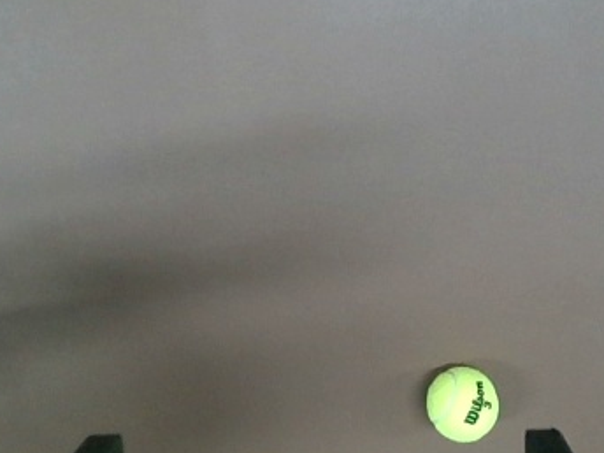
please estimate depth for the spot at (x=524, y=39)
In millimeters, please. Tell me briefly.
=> Relative to the camera, the spot at (x=524, y=39) sits at a depth of 572 mm.
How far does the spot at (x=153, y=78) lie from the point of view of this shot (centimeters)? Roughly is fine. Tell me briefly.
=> The distance between the lens and the spot at (x=153, y=78) is 61 cm.
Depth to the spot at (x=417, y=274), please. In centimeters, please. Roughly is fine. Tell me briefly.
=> The distance between the lens and the spot at (x=417, y=274) is 65 cm.
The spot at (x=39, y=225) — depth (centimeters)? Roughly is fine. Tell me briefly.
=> In camera coordinates, the spot at (x=39, y=225) has a depth of 67 cm.
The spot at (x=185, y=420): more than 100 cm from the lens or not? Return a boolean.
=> false
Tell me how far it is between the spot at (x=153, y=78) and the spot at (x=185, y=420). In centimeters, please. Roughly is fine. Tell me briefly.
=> The distance separating the spot at (x=153, y=78) and the spot at (x=185, y=420) is roughly 34 cm.
